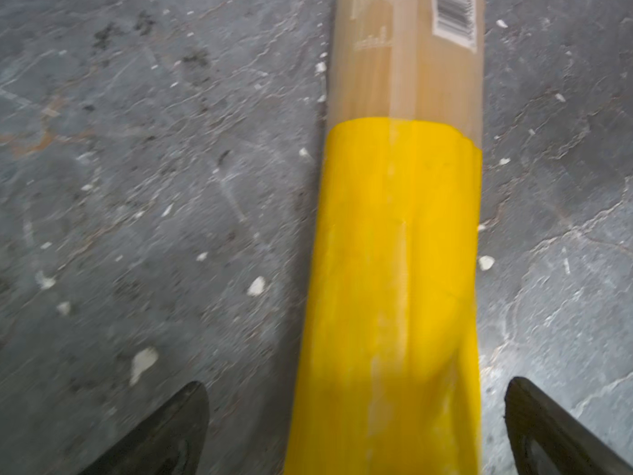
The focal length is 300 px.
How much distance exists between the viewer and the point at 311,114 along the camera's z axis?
157 millimetres

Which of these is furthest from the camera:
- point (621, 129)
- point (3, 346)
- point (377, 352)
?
point (621, 129)

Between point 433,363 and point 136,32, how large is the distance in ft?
0.65

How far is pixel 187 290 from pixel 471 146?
135 millimetres

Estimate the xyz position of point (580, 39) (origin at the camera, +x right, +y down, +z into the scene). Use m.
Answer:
(0.170, -0.120, 0.171)

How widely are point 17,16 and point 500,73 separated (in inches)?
9.87

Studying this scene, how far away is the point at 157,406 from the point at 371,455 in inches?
3.48

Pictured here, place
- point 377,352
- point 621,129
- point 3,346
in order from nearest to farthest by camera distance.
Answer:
point 377,352 → point 3,346 → point 621,129

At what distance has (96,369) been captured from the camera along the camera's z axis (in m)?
0.13

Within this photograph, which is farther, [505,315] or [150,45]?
[150,45]

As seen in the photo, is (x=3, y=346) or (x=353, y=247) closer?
(x=353, y=247)

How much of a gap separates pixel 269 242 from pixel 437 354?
0.276 feet

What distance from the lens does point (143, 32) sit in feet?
0.54

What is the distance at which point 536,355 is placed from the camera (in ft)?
0.44

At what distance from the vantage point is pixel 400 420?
0.09 m

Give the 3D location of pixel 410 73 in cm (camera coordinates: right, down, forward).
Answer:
(4.0, -6.4, 12.2)

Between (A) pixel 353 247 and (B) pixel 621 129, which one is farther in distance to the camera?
(B) pixel 621 129

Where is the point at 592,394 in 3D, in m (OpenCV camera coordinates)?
(0.132, 0.071, 0.130)

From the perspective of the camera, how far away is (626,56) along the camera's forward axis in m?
0.17

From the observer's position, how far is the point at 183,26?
0.17m

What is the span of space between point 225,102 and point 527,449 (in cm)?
17.7

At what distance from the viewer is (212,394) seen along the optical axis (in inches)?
5.18

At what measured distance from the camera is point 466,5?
13.5cm
